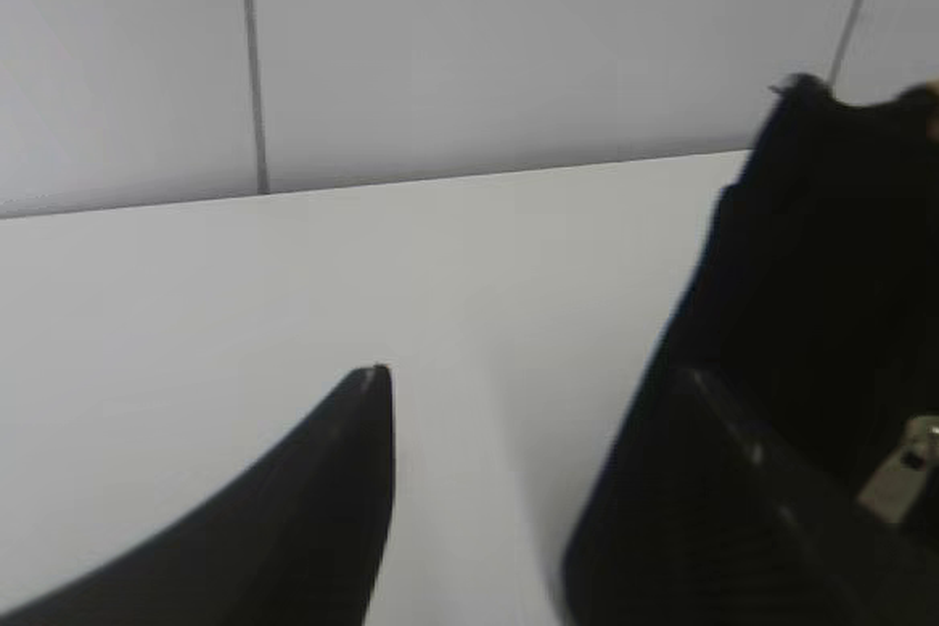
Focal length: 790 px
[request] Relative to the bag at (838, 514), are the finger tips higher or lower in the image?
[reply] higher
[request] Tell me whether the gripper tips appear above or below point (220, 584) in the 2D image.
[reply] above
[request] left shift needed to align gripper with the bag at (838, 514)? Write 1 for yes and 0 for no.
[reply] 0
